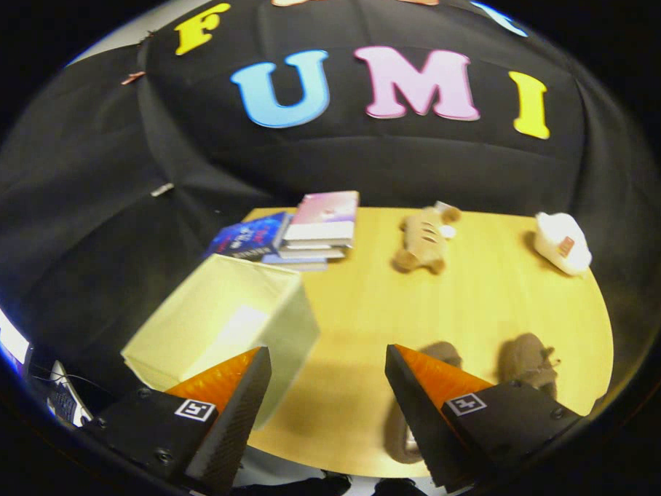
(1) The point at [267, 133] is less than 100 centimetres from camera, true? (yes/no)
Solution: Yes
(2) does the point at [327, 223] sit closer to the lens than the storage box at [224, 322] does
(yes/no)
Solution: No
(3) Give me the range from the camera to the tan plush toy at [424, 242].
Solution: 49.5 centimetres
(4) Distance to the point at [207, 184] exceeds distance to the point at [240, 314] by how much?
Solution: 43.5 centimetres
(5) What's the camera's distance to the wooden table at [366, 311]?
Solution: 43.8 centimetres
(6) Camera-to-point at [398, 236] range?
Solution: 63.6 centimetres
